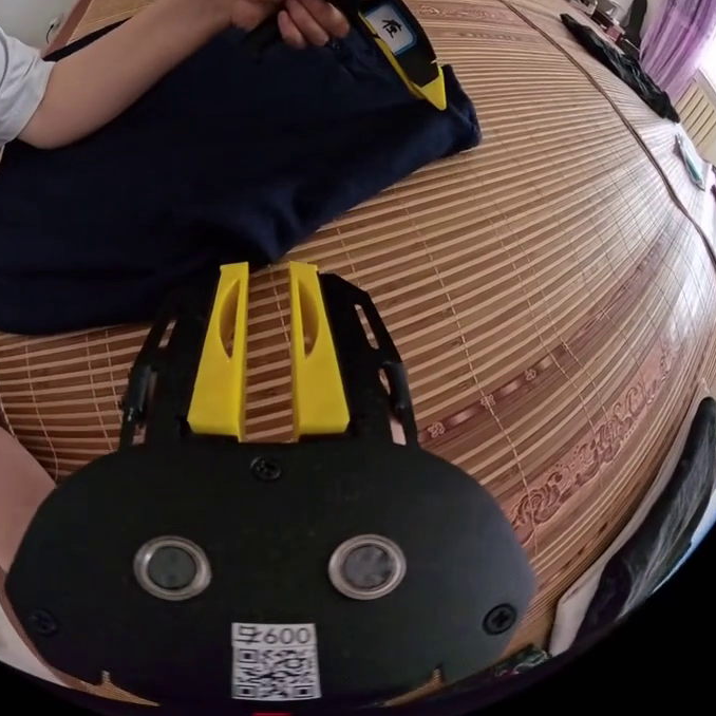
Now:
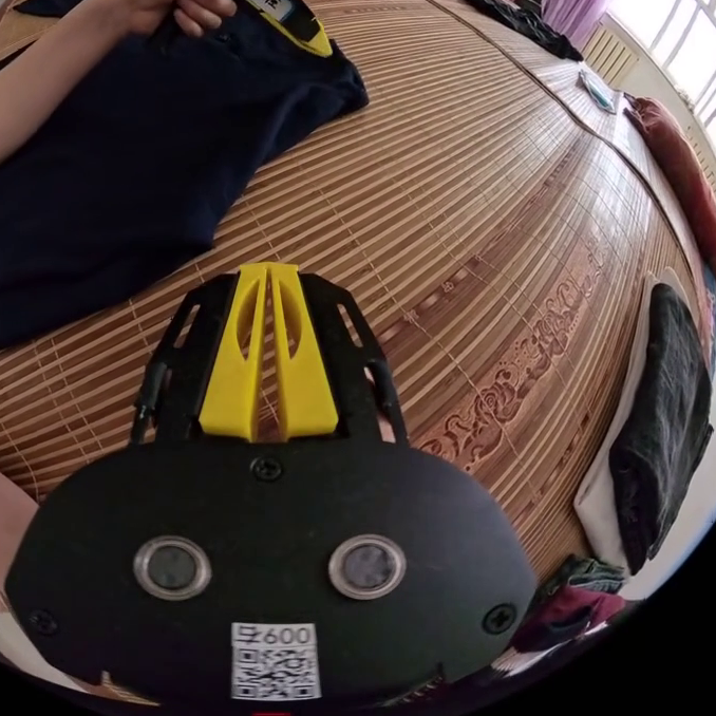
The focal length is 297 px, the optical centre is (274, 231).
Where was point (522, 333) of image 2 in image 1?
[585, 436]
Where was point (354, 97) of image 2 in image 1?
[466, 136]
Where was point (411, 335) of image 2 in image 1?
[483, 422]
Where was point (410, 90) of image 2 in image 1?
[524, 136]
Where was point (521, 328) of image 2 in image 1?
[585, 432]
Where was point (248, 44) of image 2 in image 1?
[358, 56]
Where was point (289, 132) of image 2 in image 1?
[399, 167]
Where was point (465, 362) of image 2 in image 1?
[526, 460]
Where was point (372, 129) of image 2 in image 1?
[484, 177]
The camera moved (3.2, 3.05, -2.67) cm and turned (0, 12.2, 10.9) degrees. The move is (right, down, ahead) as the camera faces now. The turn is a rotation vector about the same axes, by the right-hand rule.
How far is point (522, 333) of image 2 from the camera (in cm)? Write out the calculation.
Match in image 1: (585, 436)
Lens distortion: too large to triangulate
Depth ≈ 20.5 cm
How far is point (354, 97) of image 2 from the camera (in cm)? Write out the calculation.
Match in image 1: (466, 136)
Lens distortion: too large to triangulate
Depth ≈ 36.0 cm
